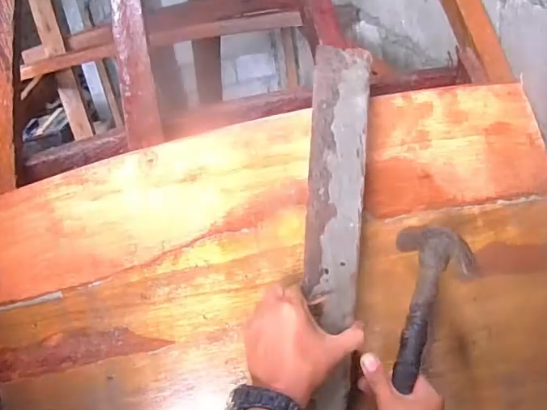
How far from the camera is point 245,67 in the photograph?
3.565 m

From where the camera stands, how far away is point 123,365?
601 millimetres

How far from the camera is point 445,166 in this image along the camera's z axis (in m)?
0.630

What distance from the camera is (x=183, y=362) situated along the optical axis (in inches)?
23.52

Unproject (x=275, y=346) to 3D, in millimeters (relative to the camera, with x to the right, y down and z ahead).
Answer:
(2, 143, 492)

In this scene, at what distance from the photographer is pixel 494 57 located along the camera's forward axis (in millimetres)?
679

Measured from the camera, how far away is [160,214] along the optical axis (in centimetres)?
63.9

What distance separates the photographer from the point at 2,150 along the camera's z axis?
689mm

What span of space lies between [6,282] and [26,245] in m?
0.060

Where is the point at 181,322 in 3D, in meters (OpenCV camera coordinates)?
(-0.116, 0.144, 0.606)

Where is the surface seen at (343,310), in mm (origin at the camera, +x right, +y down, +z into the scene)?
(78, 117, 544)

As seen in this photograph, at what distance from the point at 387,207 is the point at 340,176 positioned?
0.089m

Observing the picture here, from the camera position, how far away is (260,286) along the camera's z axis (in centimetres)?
60.7

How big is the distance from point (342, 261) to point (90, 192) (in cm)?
34.9

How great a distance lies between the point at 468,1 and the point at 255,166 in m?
0.431

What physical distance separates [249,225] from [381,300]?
189mm

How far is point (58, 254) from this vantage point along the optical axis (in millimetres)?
635

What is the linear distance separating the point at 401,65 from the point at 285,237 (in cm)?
69.7
